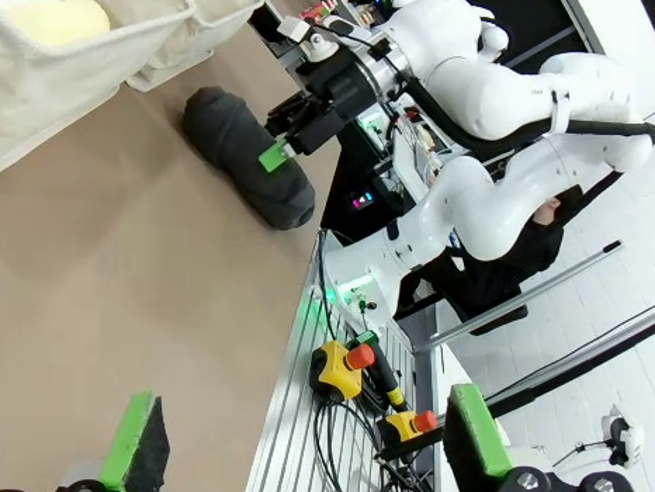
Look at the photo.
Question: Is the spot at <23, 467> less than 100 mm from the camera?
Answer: no

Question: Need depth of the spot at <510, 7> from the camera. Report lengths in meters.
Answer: 3.930 m

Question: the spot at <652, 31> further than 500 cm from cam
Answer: no

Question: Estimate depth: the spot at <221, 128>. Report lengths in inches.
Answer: 22.9 in

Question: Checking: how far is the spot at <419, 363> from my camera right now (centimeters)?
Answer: 129.6 cm

